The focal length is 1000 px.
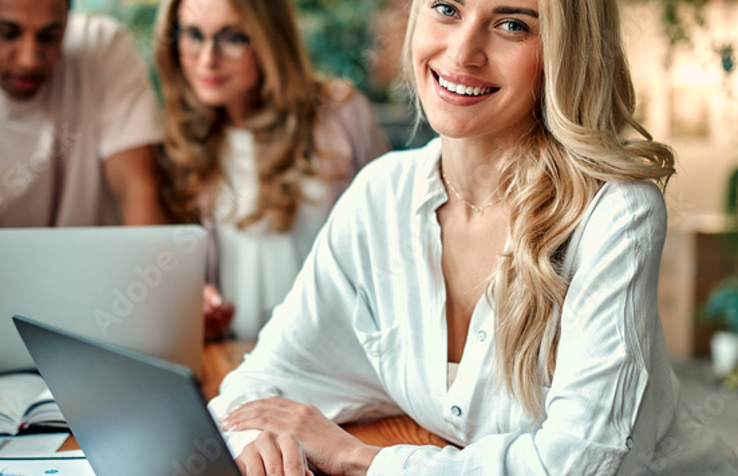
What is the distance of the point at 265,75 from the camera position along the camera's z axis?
2507 millimetres

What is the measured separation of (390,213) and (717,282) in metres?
5.83

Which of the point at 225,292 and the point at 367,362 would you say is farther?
the point at 225,292

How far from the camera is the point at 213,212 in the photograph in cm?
250

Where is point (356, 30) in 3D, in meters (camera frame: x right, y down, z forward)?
(-0.08, -1.31, 6.36)

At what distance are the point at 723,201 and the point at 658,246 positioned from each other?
7181 mm

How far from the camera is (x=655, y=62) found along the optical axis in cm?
784

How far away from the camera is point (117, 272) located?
1.55m

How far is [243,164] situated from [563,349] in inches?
59.3

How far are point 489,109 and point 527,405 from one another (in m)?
0.38

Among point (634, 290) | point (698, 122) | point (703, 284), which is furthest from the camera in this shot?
point (698, 122)

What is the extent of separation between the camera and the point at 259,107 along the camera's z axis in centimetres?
261

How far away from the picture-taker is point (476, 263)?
144cm

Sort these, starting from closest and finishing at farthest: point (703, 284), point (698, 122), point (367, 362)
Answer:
point (367, 362) < point (703, 284) < point (698, 122)

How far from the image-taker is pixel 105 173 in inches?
93.5

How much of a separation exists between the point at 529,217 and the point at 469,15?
27 cm

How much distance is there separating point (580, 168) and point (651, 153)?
10 centimetres

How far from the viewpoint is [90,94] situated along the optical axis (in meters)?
2.32

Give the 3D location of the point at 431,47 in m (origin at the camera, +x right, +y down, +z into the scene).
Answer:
(0.08, -0.25, 1.35)

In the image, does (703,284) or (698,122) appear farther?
(698,122)

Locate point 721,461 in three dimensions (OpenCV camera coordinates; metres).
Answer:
(0.48, 0.31, 1.41)

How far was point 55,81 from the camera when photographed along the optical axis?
2.29 metres

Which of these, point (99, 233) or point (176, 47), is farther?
point (176, 47)
